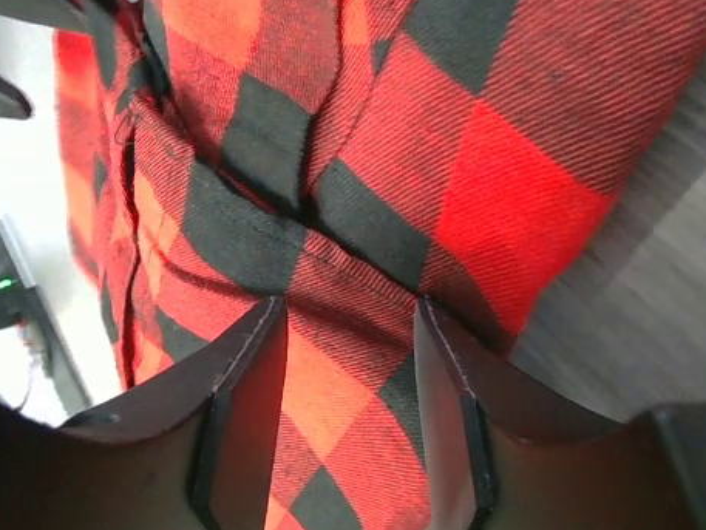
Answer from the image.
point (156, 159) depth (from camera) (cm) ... 17.9
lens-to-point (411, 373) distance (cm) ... 14.9
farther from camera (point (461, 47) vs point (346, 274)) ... point (346, 274)
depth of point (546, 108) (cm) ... 9.8
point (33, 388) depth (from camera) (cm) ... 75.4
